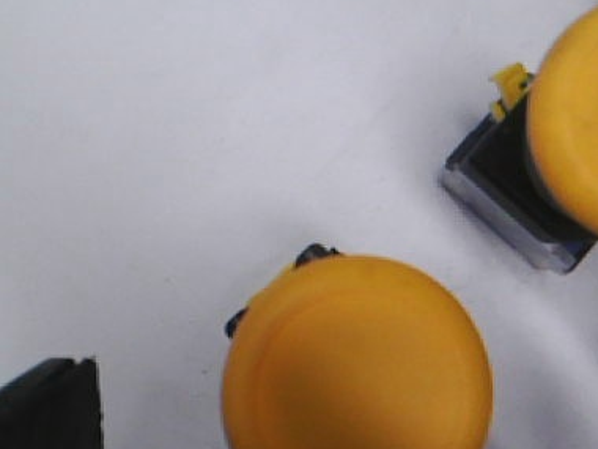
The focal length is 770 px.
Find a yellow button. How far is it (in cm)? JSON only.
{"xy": [356, 388], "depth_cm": 10.7}
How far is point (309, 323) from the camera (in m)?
0.11
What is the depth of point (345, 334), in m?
0.11
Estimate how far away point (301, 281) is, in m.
0.11
